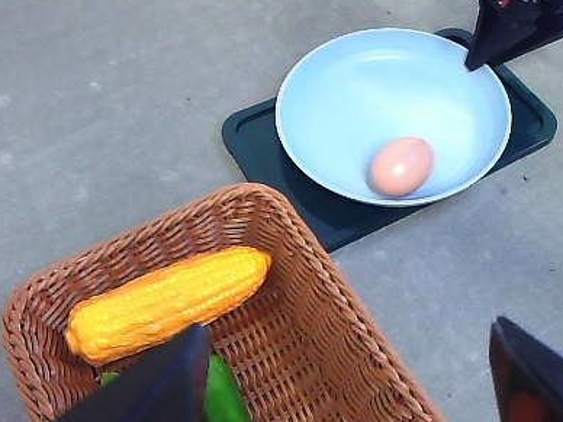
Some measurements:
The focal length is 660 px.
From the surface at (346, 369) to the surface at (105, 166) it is 28.7 cm.
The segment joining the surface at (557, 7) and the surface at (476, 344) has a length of 28.7 cm.
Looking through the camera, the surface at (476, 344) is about 46.6 cm away.
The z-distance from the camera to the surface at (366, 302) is 49.2 cm.
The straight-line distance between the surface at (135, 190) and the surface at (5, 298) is 12.5 cm.
